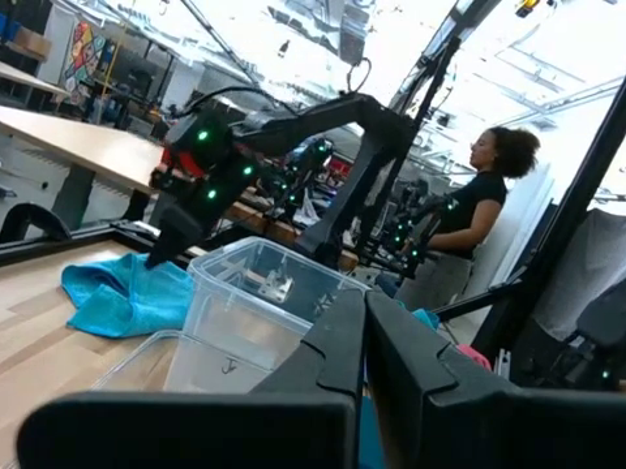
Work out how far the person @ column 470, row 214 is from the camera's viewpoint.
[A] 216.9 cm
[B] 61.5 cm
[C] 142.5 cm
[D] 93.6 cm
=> A
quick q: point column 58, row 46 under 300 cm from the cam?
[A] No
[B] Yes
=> A
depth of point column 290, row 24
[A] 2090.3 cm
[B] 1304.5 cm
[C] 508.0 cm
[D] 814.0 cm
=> C
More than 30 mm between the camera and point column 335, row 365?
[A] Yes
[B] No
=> A
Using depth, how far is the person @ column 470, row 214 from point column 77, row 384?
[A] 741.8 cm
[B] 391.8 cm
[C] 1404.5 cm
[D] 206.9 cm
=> D
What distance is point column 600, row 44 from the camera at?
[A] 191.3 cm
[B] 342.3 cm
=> B
